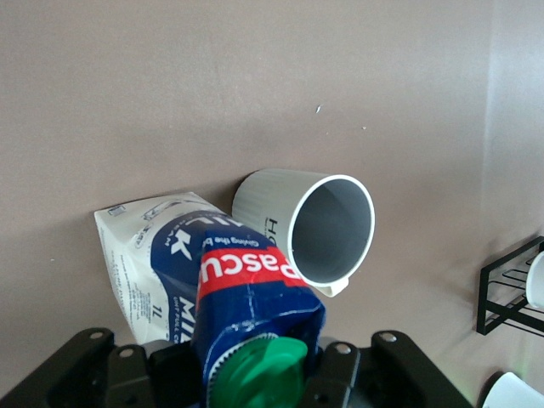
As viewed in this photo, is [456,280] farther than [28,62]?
Yes

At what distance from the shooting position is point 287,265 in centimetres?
13.1

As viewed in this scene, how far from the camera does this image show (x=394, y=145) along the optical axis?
1.293 feet

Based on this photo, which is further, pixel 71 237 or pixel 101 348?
pixel 71 237

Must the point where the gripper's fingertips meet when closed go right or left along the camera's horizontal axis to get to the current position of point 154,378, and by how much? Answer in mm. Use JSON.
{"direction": "left", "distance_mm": 26}

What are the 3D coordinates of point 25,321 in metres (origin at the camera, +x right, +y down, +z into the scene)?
(-0.175, 0.080, 0.229)

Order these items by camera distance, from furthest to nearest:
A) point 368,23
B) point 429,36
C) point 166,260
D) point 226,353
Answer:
point 429,36 > point 368,23 > point 166,260 > point 226,353

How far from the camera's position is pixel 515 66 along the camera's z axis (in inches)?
19.92

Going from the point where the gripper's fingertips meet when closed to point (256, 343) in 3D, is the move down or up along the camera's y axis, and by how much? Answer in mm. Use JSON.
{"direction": "up", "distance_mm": 20}

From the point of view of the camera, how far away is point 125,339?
0.874 feet

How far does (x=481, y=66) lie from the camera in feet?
1.507

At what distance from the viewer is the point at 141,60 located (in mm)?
238

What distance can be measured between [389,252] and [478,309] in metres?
0.297

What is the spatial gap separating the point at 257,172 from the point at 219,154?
0.038 m

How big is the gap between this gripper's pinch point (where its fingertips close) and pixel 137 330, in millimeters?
68

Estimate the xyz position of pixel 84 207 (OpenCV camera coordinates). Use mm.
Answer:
(-137, 0, 236)

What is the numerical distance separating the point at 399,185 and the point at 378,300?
0.499 feet

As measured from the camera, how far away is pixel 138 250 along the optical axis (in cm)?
17.0

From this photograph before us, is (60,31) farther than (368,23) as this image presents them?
No

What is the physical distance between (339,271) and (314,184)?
3.11 inches

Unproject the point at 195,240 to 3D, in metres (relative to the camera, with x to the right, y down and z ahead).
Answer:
(-0.035, 0.015, 0.147)

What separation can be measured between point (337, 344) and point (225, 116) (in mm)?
217

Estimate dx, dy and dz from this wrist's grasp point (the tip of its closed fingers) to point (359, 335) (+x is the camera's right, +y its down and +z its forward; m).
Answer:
(0.120, 0.103, 0.260)

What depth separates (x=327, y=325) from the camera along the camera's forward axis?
0.390 m

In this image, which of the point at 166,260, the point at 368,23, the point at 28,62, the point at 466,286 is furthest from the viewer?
the point at 466,286

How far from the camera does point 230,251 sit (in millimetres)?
130

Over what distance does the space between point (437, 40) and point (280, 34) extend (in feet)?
0.756
